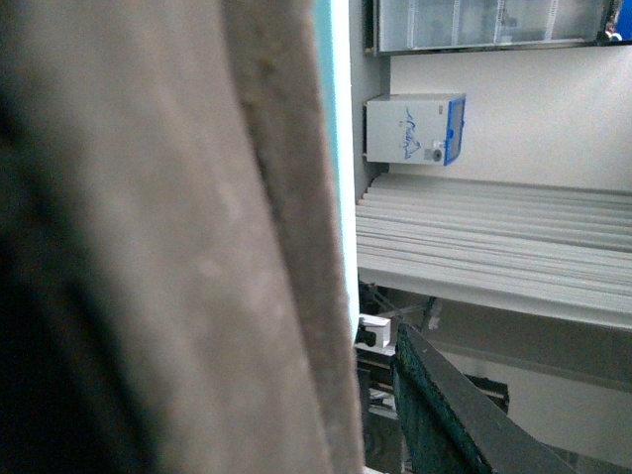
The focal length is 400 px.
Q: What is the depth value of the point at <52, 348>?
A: about 5.8 cm
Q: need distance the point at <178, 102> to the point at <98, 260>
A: about 2.8 cm
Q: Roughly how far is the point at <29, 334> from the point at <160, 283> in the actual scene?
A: about 2.0 cm
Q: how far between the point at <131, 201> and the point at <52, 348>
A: about 2.5 cm
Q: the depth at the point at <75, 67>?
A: about 5.5 cm
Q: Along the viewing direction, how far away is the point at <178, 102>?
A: about 6.4 cm
